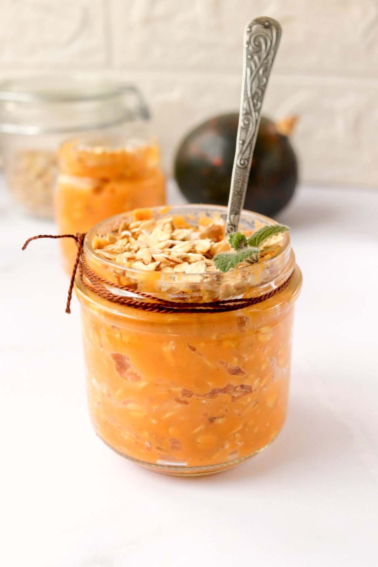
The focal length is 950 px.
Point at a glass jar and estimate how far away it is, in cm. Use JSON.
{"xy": [189, 357], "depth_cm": 36.6}
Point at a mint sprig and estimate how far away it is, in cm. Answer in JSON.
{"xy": [246, 247], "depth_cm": 38.3}
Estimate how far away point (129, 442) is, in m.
0.390
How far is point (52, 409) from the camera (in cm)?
44.4
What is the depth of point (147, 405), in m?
0.376
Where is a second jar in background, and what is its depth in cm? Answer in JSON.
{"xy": [106, 180], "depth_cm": 58.0}
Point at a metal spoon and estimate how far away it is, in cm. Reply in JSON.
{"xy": [251, 106], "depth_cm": 39.4}
